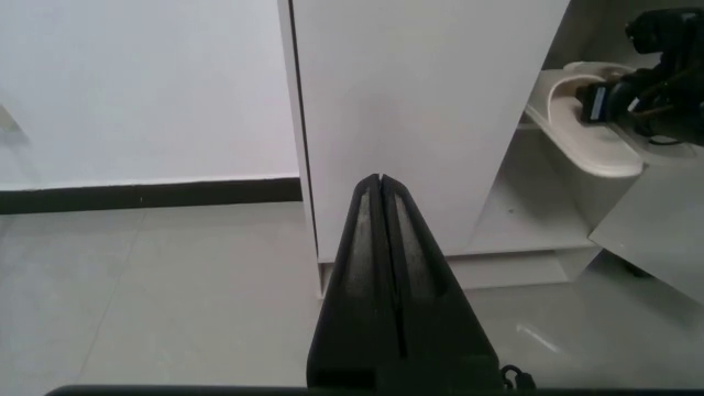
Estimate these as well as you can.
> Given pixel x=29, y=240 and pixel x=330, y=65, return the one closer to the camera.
pixel x=330, y=65
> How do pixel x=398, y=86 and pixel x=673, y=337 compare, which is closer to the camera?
pixel x=398, y=86
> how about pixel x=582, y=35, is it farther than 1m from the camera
no
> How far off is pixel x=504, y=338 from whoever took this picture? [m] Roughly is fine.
0.54m
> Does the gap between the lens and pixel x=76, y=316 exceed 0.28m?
yes
